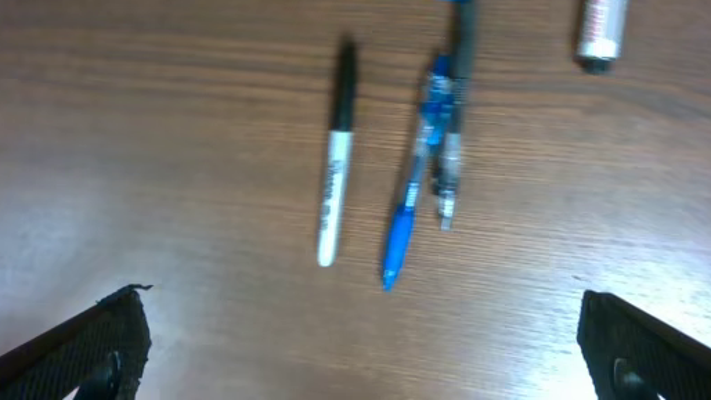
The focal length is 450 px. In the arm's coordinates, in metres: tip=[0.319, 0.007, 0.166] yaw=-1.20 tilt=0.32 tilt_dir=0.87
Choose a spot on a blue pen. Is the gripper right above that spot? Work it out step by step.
Blue pen: pixel (435, 110)
Where the gripper would land: (416, 166)
Gap right in the picture: about 0.011 m
Gap up in the picture: about 0.033 m
Picture right, in the arm's axes = (cos(yaw), sin(yaw)) = (cos(-1.20), sin(-1.20)) = (0.362, -0.932)
Picture up, in the arm's axes = (-sin(yaw), cos(yaw)) = (0.932, 0.362)
Move = gap right * picture right + gap up * picture up = 0.011 * (0.362, -0.932) + 0.033 * (0.932, 0.362) = (0.035, 0.002) m
Goal = tip + move = (0.319, 0.007) + (0.035, 0.002) = (0.354, 0.009) m
Length of the move = sqrt(0.035^2 + 0.002^2) = 0.035 m
Lined up (within 0.02 m)? 0.035 >= 0.02, so no
